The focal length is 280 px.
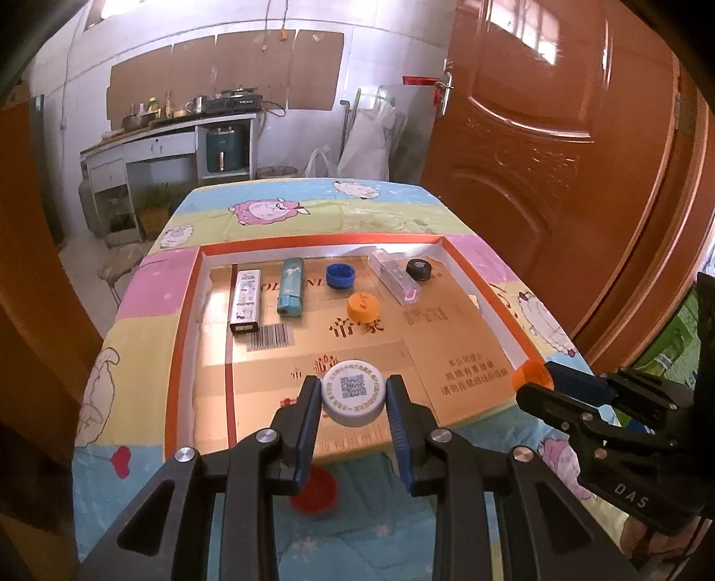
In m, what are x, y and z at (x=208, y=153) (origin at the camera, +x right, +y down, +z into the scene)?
(-0.873, -0.950, 1.260)

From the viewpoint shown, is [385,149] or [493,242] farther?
[385,149]

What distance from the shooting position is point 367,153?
49.78 inches

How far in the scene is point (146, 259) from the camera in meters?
0.279

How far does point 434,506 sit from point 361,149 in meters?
1.498

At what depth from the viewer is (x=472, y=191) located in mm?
751

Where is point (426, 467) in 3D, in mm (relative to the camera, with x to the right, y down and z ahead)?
(21, 45, 70)

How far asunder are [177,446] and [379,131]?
147.7cm

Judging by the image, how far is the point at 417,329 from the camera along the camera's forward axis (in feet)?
0.818

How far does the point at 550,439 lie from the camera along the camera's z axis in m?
0.180

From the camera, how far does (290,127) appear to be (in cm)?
156.0

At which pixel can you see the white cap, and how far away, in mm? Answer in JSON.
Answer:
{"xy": [353, 397], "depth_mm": 114}

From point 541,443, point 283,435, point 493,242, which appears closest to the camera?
point 283,435

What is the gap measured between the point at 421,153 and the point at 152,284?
60.79 inches

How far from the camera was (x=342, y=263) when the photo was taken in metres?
0.292

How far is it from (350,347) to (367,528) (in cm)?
14.1

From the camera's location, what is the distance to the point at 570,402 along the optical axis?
0.109 metres

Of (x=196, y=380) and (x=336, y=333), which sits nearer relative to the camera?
(x=196, y=380)

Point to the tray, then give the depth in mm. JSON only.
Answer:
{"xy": [212, 328], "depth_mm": 220}
